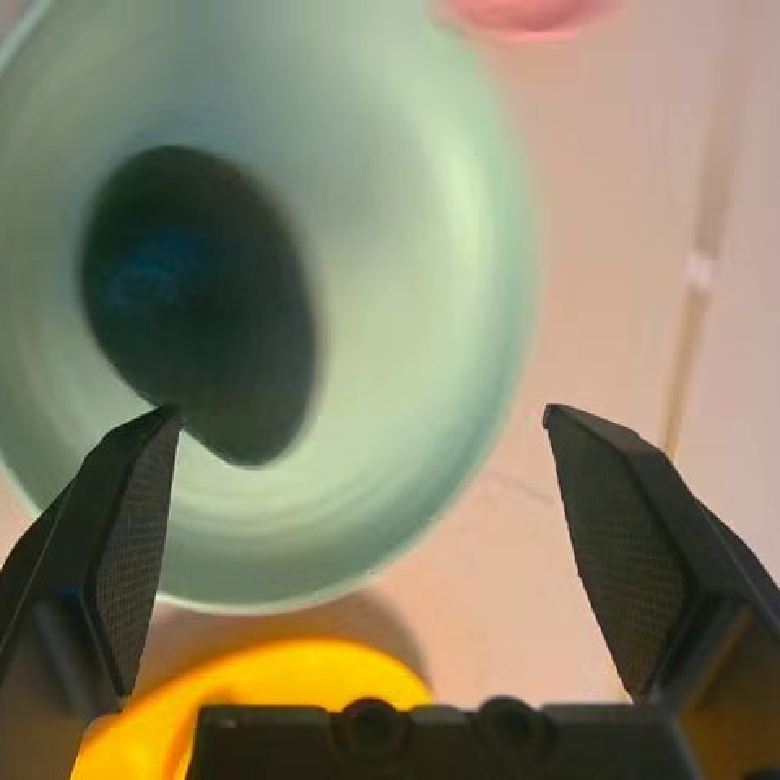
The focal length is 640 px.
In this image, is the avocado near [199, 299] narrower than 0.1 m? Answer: Yes.
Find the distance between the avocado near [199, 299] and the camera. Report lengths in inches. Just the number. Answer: 7.3
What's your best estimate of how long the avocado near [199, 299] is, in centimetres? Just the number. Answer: 9.4
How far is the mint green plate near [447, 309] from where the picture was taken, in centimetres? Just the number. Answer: 23.0
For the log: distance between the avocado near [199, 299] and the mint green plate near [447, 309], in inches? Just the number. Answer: 3.6
